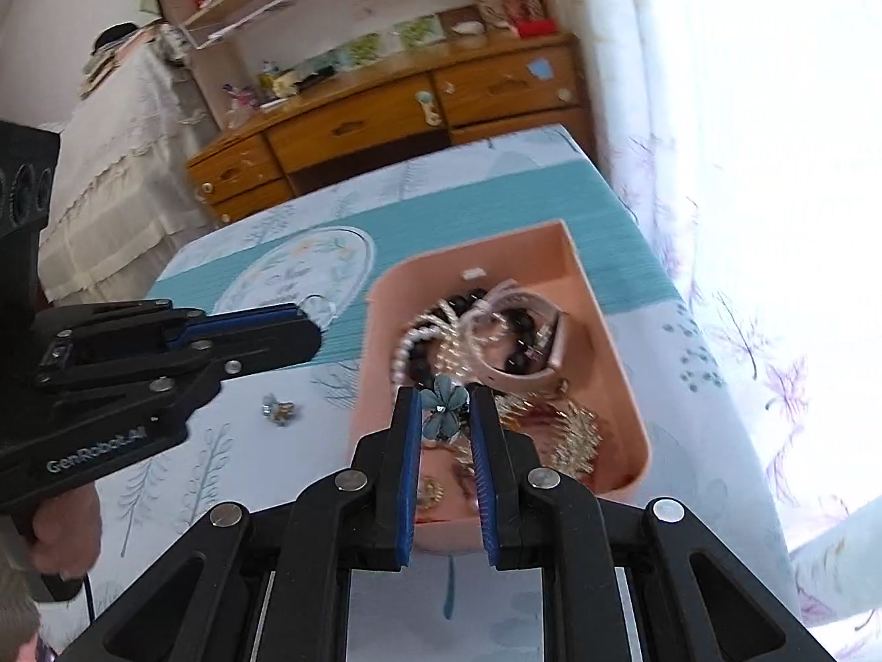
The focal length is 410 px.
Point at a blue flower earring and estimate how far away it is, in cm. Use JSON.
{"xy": [448, 401], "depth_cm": 12.9}
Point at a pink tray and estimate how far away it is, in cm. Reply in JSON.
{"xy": [540, 257], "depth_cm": 27.1}
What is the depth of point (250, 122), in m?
1.105
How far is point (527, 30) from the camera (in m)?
0.786
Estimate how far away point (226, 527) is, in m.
0.060
